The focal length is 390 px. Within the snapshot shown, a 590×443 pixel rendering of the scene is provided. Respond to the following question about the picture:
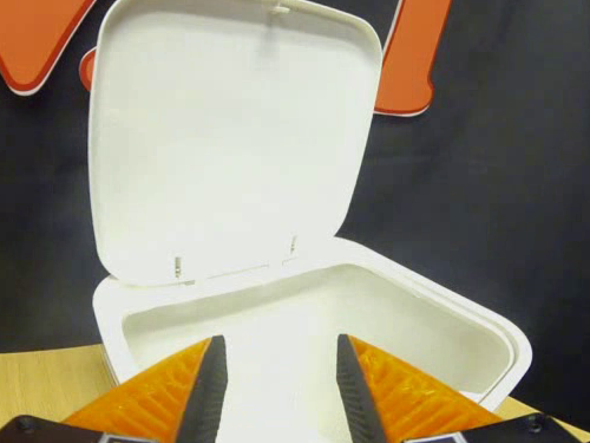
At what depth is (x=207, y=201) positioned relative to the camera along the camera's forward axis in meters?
0.09

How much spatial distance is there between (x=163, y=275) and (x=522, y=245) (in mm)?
390

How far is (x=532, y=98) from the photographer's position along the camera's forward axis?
0.956 ft

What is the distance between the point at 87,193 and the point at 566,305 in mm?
467

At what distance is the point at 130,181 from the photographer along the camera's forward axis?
7.4 centimetres

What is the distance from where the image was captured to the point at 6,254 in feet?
0.40

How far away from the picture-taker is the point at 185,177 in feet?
0.27

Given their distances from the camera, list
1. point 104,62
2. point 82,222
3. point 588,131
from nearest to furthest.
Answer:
1. point 104,62
2. point 82,222
3. point 588,131

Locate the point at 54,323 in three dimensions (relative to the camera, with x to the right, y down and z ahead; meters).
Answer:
(-0.121, 0.063, 0.159)

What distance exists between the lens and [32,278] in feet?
0.45

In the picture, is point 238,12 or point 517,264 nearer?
point 238,12

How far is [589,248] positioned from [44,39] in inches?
19.56

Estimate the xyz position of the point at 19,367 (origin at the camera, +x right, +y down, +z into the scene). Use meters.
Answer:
(-0.153, 0.101, 0.158)

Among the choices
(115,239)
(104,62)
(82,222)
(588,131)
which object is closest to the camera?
(104,62)

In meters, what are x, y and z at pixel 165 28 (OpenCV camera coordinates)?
(-0.025, -0.041, 0.060)

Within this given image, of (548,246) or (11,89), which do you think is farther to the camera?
(548,246)

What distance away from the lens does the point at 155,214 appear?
0.08 meters

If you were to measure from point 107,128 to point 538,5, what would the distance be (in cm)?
38.4

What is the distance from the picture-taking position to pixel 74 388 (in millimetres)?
164

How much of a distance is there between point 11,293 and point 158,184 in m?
0.12

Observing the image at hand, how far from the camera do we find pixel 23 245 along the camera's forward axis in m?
0.12

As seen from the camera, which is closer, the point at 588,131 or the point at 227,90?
the point at 227,90

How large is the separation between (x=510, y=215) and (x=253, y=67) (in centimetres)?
35.5
